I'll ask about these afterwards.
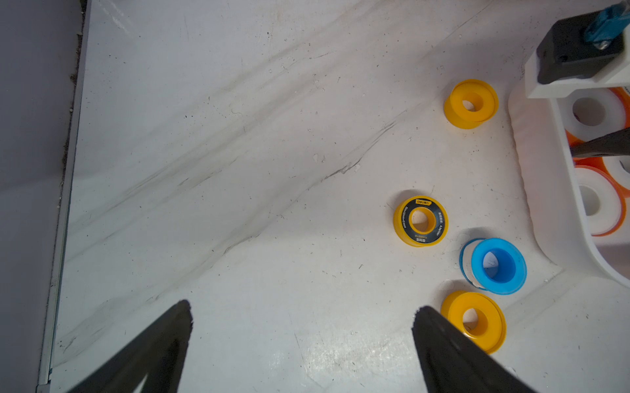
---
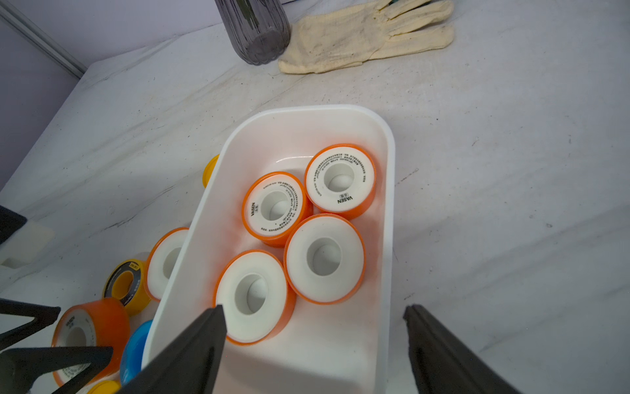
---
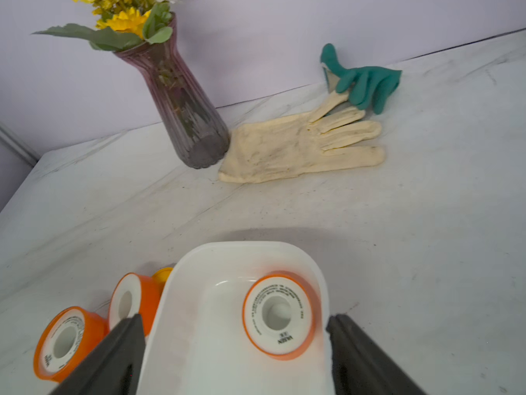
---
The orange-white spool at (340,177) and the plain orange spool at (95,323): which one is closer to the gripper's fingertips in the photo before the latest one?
the orange-white spool
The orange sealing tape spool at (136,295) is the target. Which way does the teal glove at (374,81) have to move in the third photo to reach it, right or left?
left
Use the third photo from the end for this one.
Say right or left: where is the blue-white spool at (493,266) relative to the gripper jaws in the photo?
right
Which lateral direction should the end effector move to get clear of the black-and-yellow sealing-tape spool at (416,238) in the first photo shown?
left
